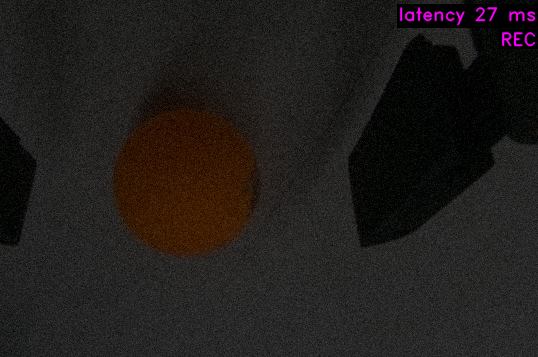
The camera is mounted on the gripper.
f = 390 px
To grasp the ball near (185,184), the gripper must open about 3.7 centimetres.
